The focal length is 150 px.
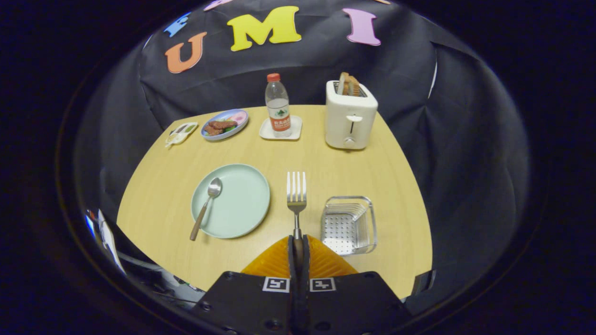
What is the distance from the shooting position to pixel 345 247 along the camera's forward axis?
24.1 centimetres

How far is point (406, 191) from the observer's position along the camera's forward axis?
310 mm

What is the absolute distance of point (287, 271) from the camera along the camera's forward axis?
0.07 m

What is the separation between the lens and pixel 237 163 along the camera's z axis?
1.204ft

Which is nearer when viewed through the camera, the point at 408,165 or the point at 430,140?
the point at 408,165

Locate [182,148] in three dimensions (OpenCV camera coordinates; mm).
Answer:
(-466, -91, 484)

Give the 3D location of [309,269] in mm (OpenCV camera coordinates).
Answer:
(7, 75, 77)

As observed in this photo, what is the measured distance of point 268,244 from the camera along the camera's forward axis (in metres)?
0.26

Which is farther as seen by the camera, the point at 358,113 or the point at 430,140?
the point at 430,140

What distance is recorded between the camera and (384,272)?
18.8cm

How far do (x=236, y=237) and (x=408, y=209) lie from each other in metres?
0.40

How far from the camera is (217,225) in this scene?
0.921 feet

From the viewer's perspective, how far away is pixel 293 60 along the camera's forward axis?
0.53 meters

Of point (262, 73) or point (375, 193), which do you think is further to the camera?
point (262, 73)

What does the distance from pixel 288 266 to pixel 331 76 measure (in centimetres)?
77.7

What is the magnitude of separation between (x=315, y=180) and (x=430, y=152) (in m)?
0.69

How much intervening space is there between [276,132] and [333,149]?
181 mm
